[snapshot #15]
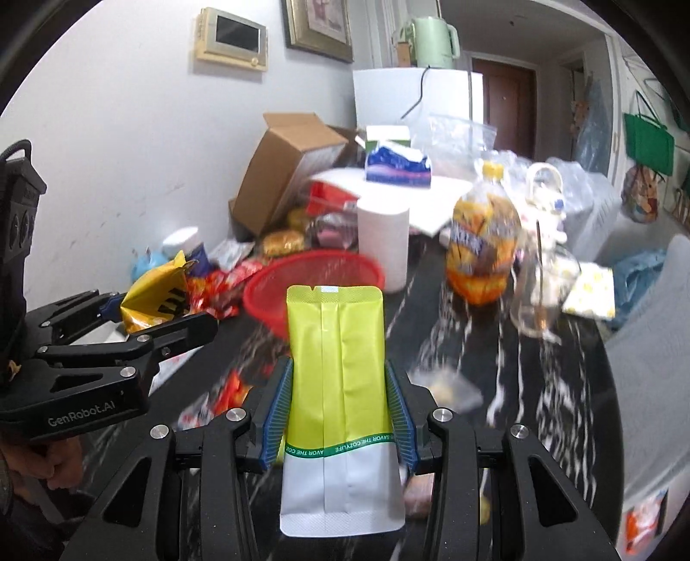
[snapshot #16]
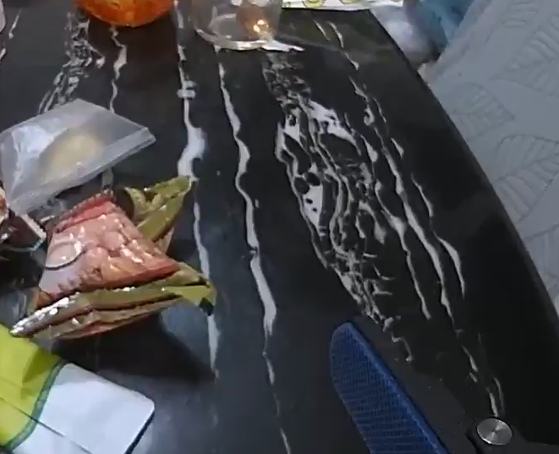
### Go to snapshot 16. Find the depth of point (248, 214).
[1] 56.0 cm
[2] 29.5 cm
[2]

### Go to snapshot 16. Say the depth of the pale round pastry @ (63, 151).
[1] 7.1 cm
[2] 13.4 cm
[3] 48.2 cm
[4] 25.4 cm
[4]

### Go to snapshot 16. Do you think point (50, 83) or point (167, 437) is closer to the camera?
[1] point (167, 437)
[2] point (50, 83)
[1]

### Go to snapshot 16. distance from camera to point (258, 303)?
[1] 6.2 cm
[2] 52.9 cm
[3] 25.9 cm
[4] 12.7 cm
[3]

